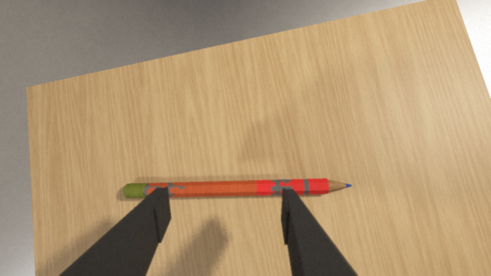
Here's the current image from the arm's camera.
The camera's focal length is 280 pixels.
<question>How much distance separates the camera from the spot at [244, 264]?</question>
<answer>14.8 cm.</answer>
<question>left or right to line up w/ the spot at [358, 40]?</question>
<answer>Right.</answer>
<question>How far to the left or right of where the gripper is pointing is the pencil near [235, 188]?</question>
<answer>0.3 cm right.</answer>
<question>Current distance from fingertips to the spot at [15, 21]?</question>
<answer>19.1 cm.</answer>
